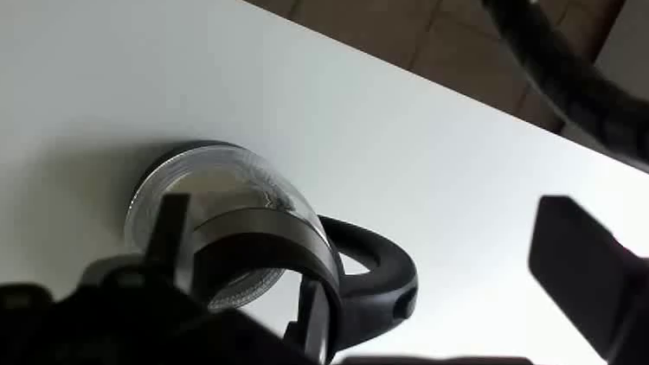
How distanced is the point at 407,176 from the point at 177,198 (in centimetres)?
53.2

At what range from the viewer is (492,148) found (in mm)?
693

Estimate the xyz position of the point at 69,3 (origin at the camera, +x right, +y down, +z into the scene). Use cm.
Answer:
(-21.4, -15.1, 50.6)

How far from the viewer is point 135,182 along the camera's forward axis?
0.574 meters

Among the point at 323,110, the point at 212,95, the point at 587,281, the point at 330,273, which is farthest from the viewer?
the point at 323,110

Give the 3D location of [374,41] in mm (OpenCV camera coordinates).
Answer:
(109, -315, 1431)

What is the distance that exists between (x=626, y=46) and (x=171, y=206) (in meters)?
1.743

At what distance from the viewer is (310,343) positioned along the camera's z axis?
0.414m

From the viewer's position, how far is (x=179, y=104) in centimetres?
56.5

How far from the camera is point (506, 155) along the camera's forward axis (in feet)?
2.302

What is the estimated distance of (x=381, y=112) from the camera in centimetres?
63.7

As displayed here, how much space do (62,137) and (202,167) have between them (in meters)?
0.134

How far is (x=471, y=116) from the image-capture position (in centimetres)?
67.3

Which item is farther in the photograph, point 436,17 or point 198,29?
point 436,17

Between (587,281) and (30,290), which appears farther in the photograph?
(587,281)

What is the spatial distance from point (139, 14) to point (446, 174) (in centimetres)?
35.3

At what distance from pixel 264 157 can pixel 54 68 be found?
0.209 metres

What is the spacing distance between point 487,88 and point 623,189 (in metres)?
0.827

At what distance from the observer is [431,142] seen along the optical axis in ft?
2.187

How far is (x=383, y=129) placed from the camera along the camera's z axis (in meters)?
0.643

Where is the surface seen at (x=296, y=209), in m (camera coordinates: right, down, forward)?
(-0.021, 0.019, 0.461)

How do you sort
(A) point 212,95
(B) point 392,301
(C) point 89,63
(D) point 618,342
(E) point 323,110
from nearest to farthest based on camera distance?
(D) point 618,342
(B) point 392,301
(C) point 89,63
(A) point 212,95
(E) point 323,110

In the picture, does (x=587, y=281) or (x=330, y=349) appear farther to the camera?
(x=330, y=349)
